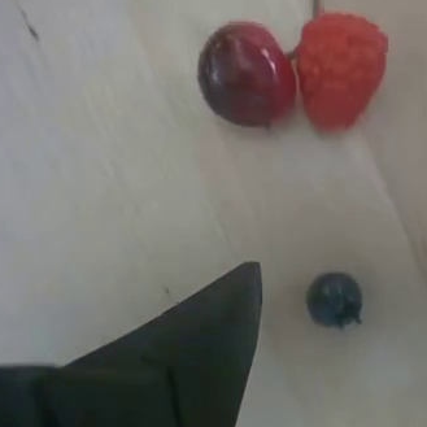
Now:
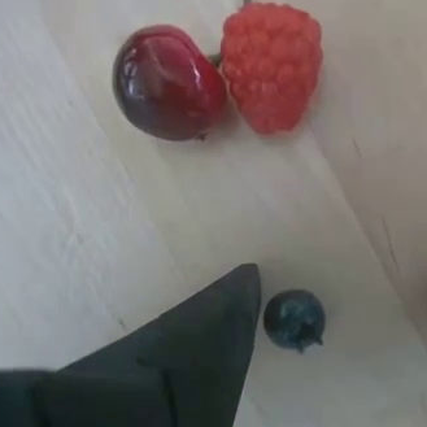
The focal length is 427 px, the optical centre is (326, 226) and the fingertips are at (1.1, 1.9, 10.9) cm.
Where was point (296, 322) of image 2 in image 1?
[339, 301]
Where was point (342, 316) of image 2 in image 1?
[377, 300]
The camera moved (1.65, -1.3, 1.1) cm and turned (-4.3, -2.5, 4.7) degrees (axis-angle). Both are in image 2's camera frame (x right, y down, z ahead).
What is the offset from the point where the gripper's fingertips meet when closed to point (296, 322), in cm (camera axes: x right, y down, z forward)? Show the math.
In image 1: (339, 301)
Lens distortion: small
Without the rotation = (339, 301) rotated by (4.3, 2.5, -4.7) degrees = (362, 266)
Parallax in x = 362 − 296 = 66 px
Pixels from centre = 362 − 326 = 36 px
Depth = (focal length × move right − pixels from centre × move ahead) / parallax = (427 × 1.65 − 36 × 1.1) / 66 = (704.55 − 39.6) / 66 = 664.95 / 66 = 10.1 cm
Right of the camera = (x − centre x) × depth / focal length = (296 − 326) × 10.1 / 427 = -0.7 cm
Down from the camera = (y − centre y) × depth / focal length = (322 − 226) × 10.1 / 427 = 2.3 cm
Offset = (right, down, depth) − fingertips = (-0.7, 2.3, 10.1) − (1.1, 1.9, 10.9) = (-1.8, 0.4, -0.8) cm
If I closed now, would that point be between the fingertips? yes
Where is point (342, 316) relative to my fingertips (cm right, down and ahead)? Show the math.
In image 1: (377, 300)
Lens distortion: small
Without the rotation = (377, 300) rotated by (4.3, 2.5, -4.7) degrees = (400, 263)
Parallax in x = 400 − 342 = 58 px
Pixels from centre = 400 − 326 = 74 px
Depth = (focal length × move right − pixels from centre × move ahead) / parallax = (427 × 1.65 − 74 × 1.1) / 58 = (704.55 − 81.4) / 58 = 623.15 / 58 = 10.7 cm
Right of the camera = (x − centre x) × depth / focal length = (342 − 326) × 10.7 / 427 = 0.4 cm
Down from the camera = (y − centre y) × depth / focal length = (316 − 226) × 10.7 / 427 = 2.3 cm
Offset = (right, down, depth) − fingertips = (0.4, 2.3, 10.7) − (1.1, 1.9, 10.9) = (-0.7, 0.4, -0.2) cm
If I closed now, would that point be between the fingertips? yes
